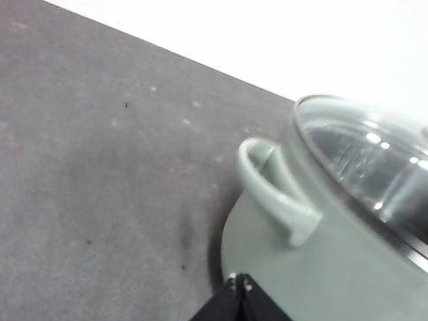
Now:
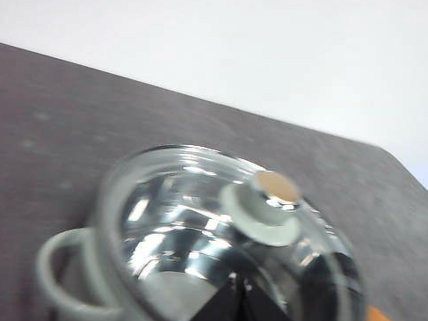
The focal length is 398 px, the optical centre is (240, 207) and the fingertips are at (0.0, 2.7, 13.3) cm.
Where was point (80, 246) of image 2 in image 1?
[270, 158]
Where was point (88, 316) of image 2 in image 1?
[288, 211]
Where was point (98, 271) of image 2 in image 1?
[294, 176]
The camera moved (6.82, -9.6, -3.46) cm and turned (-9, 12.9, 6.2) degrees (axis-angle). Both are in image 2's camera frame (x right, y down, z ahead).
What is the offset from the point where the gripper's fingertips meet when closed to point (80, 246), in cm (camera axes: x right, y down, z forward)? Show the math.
Match in image 1: (270, 158)
Lens distortion: small
Corrected for the turn = (270, 158) rotated by (9, -12.9, -6.2) degrees = (170, 94)
Parallax in y = 94 - 246 = -152 px
Pixels from centre = 94 - 207 = -113 px
Depth = (focal length * move down - pixels from centre * move ahead) / parallax = (398 * (-9.6) - (-113) * (-3.46)) / (-152) = (-3820.8 - 390.98) / (-152) = -4211.78 / (-152) = 27.7 cm
Right of the camera = (x - centre x) * depth / focal length = (80 - 240) * 27.7 / 398 = -11.1 cm
Down from the camera = (y - centre y) * depth / focal length = (246 - 207) * 27.7 / 398 = 2.7 cm
Offset = (right, down, depth) - fingertips = (-11.1, 2.7, 27.7) - (0.0, 2.7, 13.3) = (-11.1, 0.0, 14.4) cm
Between the fingers? no
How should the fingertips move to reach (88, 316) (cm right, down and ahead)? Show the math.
Match in image 1: (288, 211)
Lens distortion: small
Corrected for the turn = (288, 211) rotated by (9, -12.9, -6.2) degrees = (195, 148)
Parallax in y = 148 - 316 = -168 px
Pixels from centre = 148 - 207 = -59 px
Depth = (focal length * move down - pixels from centre * move ahead) / parallax = (398 * (-9.6) - (-59) * (-3.46)) / (-168) = (-3820.8 - 204.14) / (-168) = -4024.94 / (-168) = 24.0 cm
Right of the camera = (x - centre x) * depth / focal length = (88 - 240) * 24.0 / 398 = -9.2 cm
Down from the camera = (y - centre y) * depth / focal length = (316 - 207) * 24.0 / 398 = 6.6 cm
Offset = (right, down, depth) - fingertips = (-9.2, 6.6, 24.0) - (0.0, 2.7, 13.3) = (-9.2, 3.9, 10.7) cm
Between the fingers? no
